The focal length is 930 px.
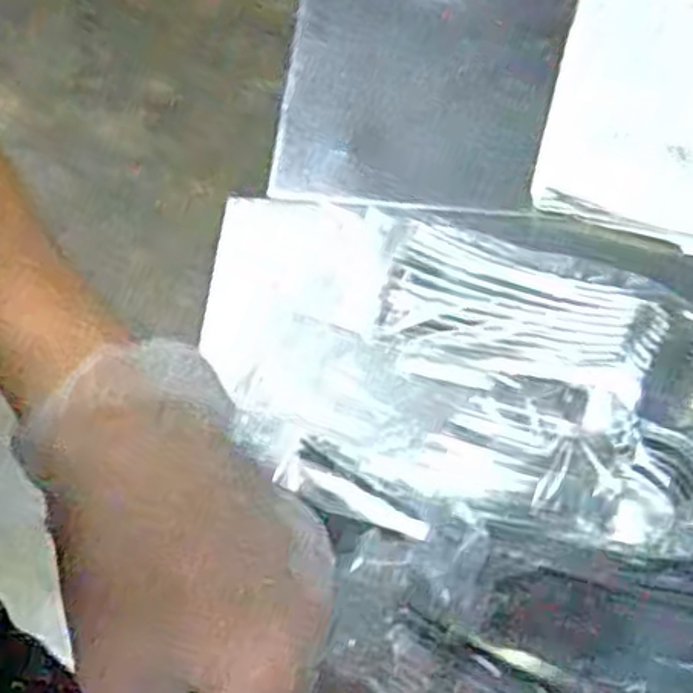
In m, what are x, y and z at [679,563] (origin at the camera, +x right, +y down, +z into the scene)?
(0.168, 0.109, 0.452)

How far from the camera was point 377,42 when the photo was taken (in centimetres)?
65.8

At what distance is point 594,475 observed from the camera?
0.482 meters

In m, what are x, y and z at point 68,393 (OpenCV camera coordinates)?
(-0.080, 0.014, 0.275)

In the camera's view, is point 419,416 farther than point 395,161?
No

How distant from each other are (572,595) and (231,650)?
21.7 cm

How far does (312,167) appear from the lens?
600 mm

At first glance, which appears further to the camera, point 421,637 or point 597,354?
point 597,354

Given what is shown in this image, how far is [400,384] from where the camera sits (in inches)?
20.49

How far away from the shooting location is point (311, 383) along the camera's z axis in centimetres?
52.1

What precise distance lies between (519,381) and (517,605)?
129mm

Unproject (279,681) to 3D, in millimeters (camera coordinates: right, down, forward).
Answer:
(-20, 101, 281)

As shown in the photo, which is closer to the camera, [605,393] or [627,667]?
[627,667]

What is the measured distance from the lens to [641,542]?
46.1 centimetres

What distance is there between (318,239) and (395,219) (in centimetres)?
4.9

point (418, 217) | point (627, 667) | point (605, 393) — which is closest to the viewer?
point (627, 667)

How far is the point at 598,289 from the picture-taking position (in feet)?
1.726

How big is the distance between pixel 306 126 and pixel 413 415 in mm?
224

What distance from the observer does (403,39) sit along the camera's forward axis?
65.9 centimetres

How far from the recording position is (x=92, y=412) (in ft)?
0.899

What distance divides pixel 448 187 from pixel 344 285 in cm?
10.2

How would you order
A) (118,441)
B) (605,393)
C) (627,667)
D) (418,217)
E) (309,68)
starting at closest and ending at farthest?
(118,441) → (627,667) → (605,393) → (418,217) → (309,68)

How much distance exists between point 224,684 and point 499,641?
0.662 feet
